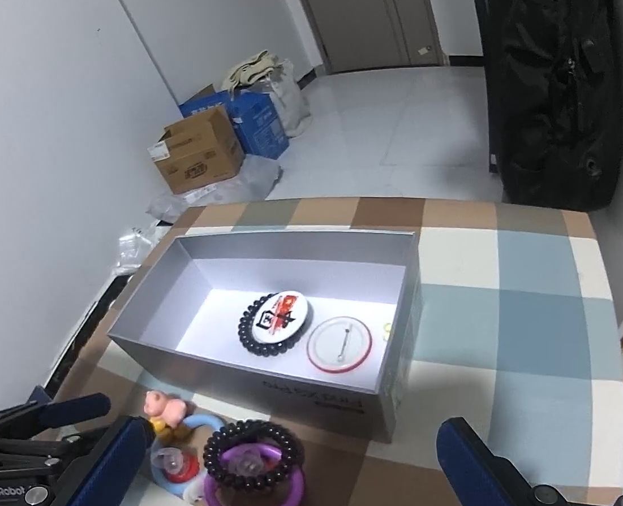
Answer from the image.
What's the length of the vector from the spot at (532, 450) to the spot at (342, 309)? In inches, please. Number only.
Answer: 6.0
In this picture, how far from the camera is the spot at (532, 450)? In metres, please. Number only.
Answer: 0.130
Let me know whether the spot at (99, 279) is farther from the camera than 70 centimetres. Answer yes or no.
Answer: Yes.
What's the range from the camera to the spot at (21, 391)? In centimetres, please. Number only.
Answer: 69.4
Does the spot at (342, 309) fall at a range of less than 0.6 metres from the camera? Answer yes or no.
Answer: Yes.
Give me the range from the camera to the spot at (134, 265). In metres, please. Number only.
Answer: 1.050
